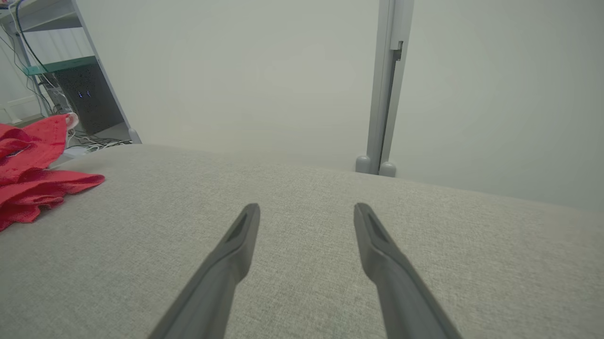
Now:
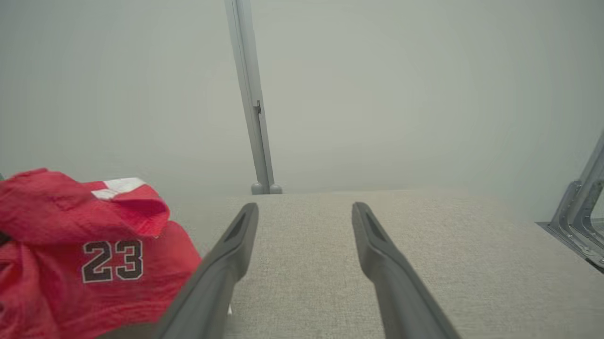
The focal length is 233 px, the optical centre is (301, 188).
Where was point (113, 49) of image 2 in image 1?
out of view
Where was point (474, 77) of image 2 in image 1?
out of view
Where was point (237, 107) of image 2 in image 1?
[367, 49]
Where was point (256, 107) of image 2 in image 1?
[396, 51]
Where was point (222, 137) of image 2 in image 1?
[337, 91]
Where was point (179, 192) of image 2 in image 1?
[274, 150]
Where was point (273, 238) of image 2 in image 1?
[456, 281]
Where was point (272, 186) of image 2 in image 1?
[385, 164]
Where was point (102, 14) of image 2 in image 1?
out of view
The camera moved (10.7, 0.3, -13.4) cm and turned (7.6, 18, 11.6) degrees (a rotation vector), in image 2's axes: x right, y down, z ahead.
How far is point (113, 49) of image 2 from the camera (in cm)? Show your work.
Same point in image 1: out of view, so can't triangulate
Estimated depth ≈ 60.8 cm
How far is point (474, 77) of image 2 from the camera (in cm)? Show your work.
Same point in image 1: out of view, so can't triangulate
Estimated depth ≈ 57.7 cm
